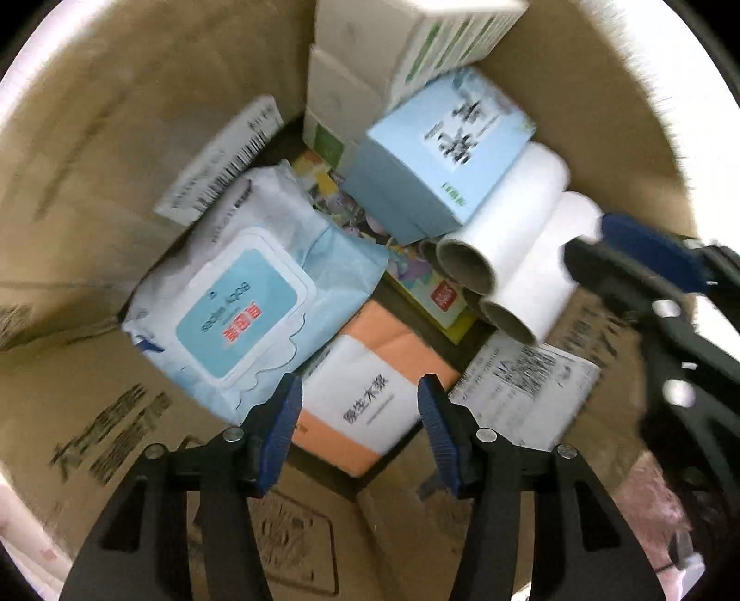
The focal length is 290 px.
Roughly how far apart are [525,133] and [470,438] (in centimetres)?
22.4

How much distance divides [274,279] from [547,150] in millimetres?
247

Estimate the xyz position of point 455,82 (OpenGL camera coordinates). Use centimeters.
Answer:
(6.6, 16.8, -15.2)

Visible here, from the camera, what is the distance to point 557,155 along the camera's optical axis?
177mm

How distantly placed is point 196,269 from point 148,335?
0.217ft

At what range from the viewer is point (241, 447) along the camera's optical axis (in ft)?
0.226

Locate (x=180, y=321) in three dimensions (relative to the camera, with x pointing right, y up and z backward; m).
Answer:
(-0.135, -0.008, -0.175)

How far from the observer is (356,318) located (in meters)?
0.197

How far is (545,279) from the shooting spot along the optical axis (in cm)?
17.0

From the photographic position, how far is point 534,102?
15.1 cm

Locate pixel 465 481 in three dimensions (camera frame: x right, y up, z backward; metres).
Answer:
(0.026, -0.045, -0.061)

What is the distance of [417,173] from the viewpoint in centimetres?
15.0

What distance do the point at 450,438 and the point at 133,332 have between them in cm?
22.4

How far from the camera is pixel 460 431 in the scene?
0.077 m

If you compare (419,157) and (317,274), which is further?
(317,274)

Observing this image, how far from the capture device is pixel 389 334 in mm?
201

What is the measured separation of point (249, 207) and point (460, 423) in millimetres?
186

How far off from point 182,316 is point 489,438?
20.1 cm

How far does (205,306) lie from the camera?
0.179 m
